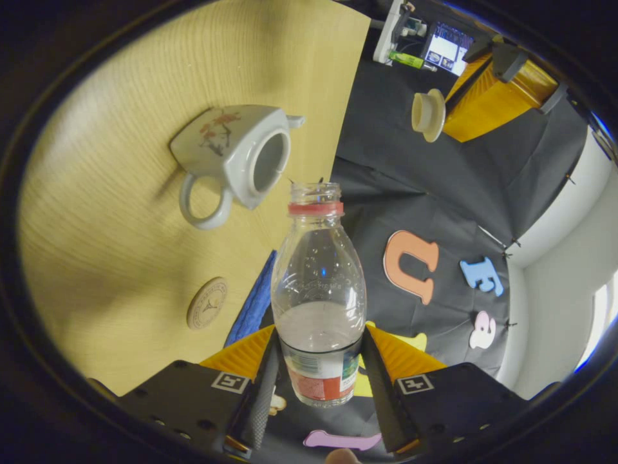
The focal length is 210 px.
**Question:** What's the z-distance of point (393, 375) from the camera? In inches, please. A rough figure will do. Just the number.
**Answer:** 3

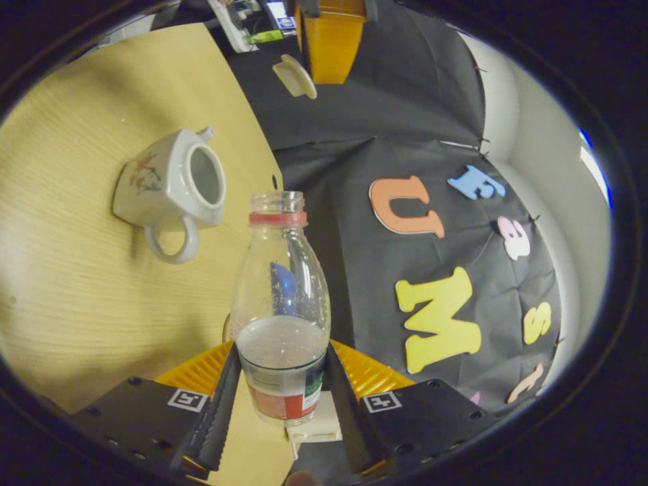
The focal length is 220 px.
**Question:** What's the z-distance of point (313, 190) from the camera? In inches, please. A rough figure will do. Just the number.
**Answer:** 37

